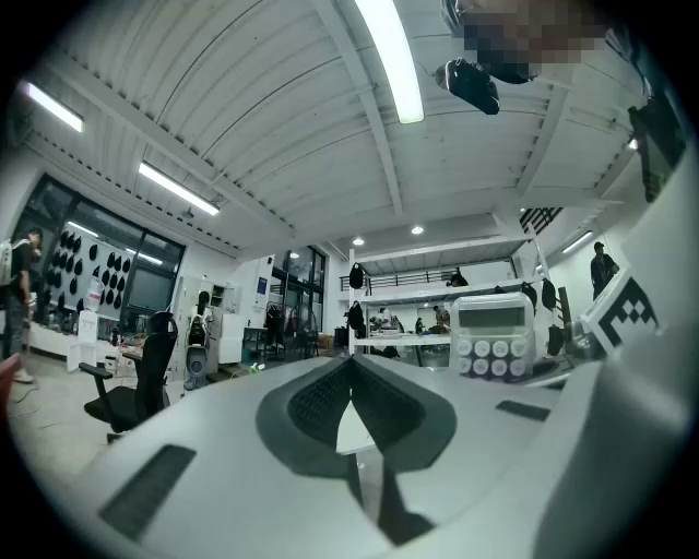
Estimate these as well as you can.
1. depth of pixel [330, 145]
Measure in m.
1.43 m
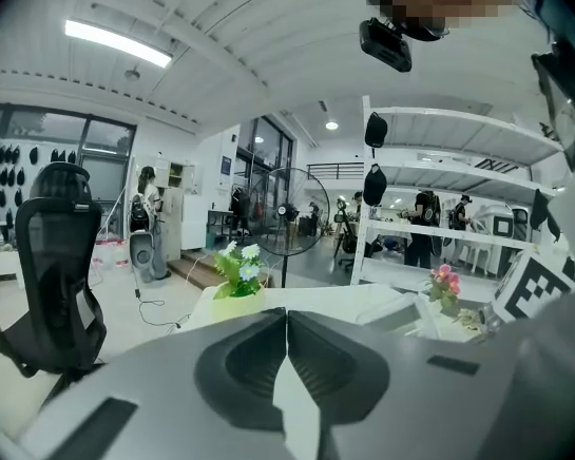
2. depth of pixel [262, 141]
Measure in m.
5.23 m
